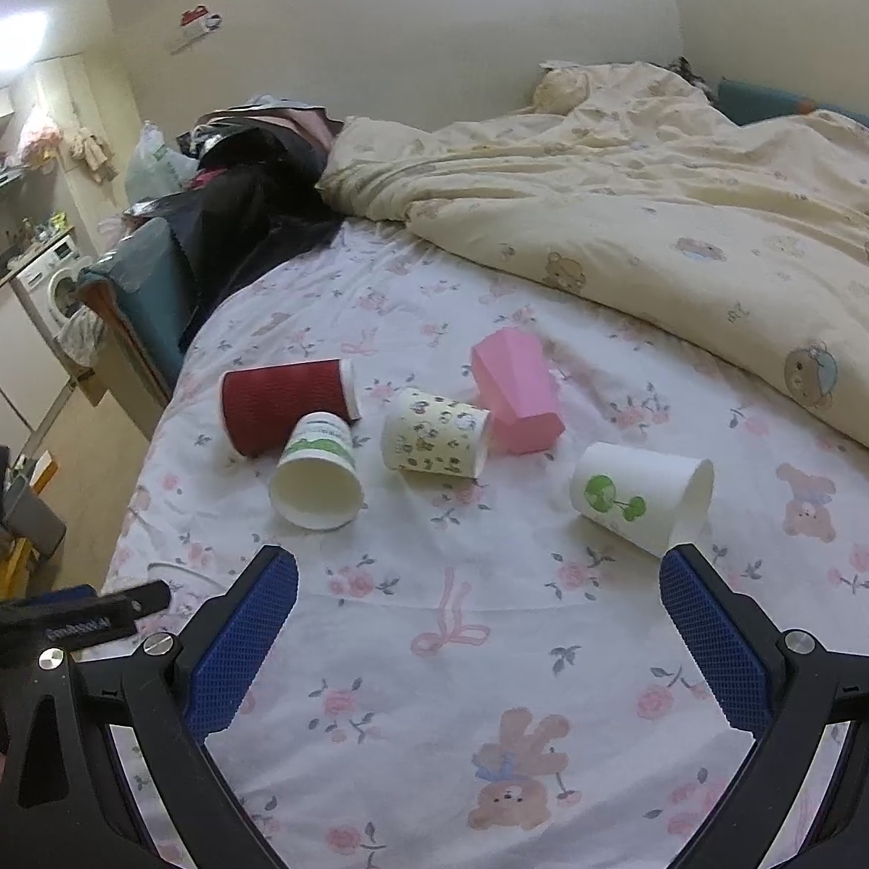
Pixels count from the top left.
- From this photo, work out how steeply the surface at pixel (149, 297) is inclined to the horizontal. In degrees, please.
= 89
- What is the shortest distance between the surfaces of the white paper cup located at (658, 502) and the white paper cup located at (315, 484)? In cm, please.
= 15
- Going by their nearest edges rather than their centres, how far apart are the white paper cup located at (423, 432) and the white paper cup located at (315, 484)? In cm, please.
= 2
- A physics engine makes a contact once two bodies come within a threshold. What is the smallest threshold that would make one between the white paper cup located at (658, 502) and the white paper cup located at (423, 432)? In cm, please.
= 7
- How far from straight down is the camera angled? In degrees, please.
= 45
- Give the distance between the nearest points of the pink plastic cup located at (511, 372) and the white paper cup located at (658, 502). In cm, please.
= 5
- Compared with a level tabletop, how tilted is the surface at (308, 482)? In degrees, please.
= 76
